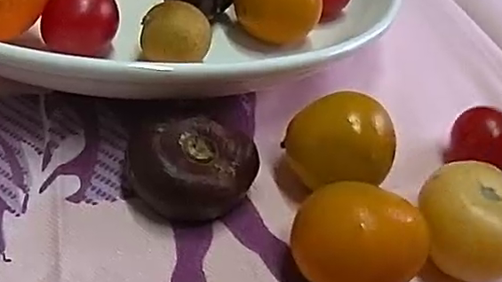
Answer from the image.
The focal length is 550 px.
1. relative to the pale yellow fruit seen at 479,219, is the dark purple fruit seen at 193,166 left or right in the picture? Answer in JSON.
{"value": "left"}
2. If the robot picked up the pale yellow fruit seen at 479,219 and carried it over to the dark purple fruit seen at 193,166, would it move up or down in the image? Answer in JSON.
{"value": "up"}
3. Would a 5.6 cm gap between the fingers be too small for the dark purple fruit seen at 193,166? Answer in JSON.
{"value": false}
